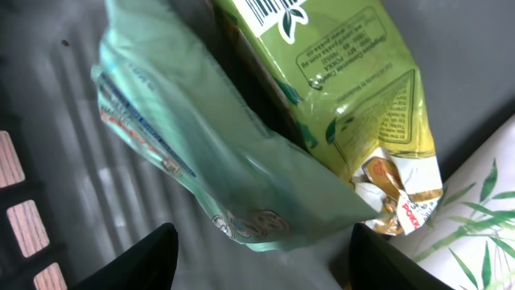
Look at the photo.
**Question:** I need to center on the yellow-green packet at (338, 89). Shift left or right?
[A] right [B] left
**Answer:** [A] right

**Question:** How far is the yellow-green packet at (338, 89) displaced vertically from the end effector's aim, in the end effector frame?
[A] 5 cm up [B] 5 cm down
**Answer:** [A] 5 cm up

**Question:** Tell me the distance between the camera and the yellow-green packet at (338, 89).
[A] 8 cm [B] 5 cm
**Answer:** [A] 8 cm

